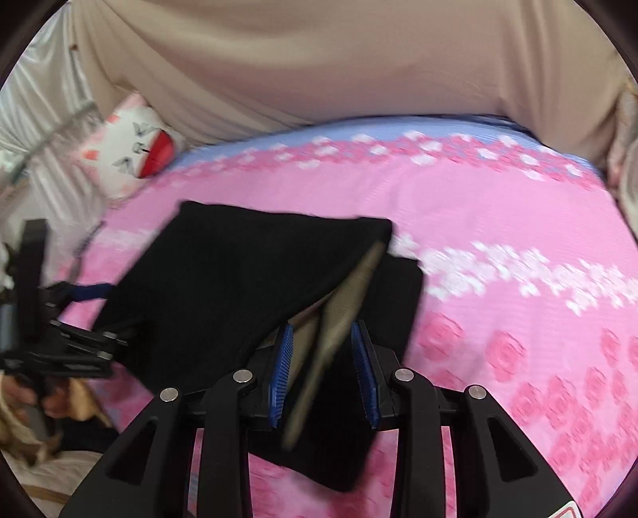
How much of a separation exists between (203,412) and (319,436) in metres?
0.09

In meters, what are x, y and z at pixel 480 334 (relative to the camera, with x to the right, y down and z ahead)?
(0.121, 0.048, 0.153)

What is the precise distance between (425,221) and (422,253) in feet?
0.16

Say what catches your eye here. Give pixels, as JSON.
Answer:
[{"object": "pants", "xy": [223, 287]}]

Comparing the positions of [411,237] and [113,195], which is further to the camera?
[113,195]

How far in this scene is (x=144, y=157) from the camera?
2.073 ft

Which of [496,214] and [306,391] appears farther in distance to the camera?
[496,214]

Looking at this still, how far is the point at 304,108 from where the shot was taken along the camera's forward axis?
1.476 feet

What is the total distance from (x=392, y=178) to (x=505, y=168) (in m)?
0.20

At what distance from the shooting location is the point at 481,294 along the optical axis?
174mm

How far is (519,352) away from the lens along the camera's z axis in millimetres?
133

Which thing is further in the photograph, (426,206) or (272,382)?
(426,206)

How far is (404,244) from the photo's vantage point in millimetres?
228

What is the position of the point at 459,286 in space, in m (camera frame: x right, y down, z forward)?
(0.118, 0.013, 0.184)

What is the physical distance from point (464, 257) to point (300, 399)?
18.4cm

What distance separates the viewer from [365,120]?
46.6 cm

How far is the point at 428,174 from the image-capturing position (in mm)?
300

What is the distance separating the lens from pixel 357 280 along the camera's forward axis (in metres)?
0.17
